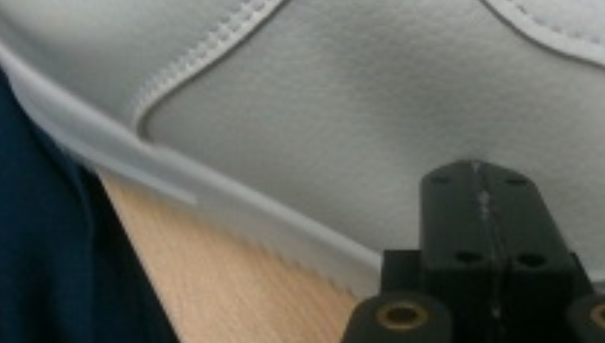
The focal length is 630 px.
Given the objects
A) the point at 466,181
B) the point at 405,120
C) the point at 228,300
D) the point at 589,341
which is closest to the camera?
the point at 589,341

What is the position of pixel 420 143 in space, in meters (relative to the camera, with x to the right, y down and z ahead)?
(0.025, -0.006, 0.133)

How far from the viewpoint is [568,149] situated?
0.395 ft

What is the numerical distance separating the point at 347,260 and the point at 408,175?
2.8 cm

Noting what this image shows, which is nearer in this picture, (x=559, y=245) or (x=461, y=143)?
(x=559, y=245)

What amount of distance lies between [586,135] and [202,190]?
3.61 inches

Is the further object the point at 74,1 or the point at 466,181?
the point at 74,1

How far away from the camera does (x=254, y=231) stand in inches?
6.34

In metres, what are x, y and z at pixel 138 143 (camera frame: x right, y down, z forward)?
(-0.039, -0.007, 0.162)

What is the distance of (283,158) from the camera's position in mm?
146

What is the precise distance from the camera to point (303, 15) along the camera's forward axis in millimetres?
126

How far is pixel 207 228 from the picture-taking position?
0.568 feet

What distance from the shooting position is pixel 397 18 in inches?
4.67

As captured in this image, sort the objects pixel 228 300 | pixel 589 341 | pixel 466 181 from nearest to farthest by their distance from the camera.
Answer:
1. pixel 589 341
2. pixel 466 181
3. pixel 228 300

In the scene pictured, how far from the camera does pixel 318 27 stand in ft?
0.413

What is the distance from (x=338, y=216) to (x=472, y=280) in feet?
0.243

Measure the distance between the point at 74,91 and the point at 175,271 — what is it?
51mm

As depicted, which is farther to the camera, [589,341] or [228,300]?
[228,300]

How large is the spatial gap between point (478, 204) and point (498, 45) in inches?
1.49

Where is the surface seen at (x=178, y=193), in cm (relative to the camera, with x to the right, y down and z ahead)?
(-3.0, 0.6, 16.7)

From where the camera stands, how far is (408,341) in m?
0.065

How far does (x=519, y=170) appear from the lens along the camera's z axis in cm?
12.4

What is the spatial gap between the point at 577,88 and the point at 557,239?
4.6cm
